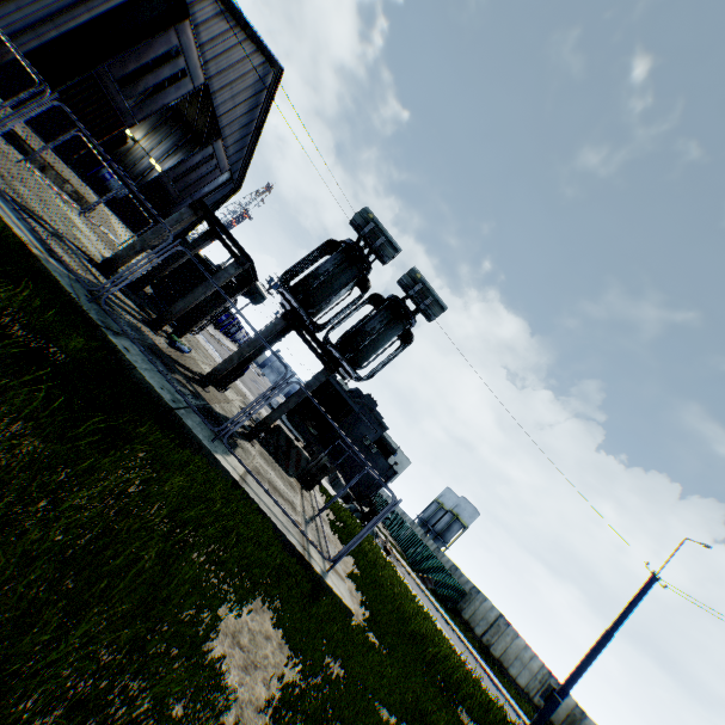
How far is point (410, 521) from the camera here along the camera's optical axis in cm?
5707

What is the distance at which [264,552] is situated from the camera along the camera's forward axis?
5.89 meters

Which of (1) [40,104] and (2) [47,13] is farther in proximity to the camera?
(2) [47,13]

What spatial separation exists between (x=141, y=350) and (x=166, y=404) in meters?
1.39

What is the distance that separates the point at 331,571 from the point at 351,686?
394 cm

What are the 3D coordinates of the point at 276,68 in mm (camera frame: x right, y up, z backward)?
(-6642, 22685, -29767)

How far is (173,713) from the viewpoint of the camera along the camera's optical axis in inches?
106

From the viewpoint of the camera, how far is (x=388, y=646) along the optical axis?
26.3ft

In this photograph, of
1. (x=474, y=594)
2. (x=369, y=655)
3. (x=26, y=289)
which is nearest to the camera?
(x=26, y=289)

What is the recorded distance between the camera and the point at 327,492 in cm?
1998

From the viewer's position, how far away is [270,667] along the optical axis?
4.01 meters

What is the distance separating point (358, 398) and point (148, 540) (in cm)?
4425

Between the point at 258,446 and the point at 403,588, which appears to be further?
the point at 403,588

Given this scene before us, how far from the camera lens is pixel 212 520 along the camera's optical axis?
5.06 m

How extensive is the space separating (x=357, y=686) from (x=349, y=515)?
13.0 m

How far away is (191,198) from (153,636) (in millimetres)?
40349

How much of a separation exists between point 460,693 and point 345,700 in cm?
539

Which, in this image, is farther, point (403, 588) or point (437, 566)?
point (437, 566)

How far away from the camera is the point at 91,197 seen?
2202 centimetres

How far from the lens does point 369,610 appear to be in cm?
873

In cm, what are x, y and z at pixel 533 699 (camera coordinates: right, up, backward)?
(1490, -2940, -3295)

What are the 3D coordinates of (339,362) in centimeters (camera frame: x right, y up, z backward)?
(-76, 0, -1275)

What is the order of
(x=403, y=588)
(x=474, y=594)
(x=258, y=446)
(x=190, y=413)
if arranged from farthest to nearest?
(x=474, y=594), (x=403, y=588), (x=258, y=446), (x=190, y=413)
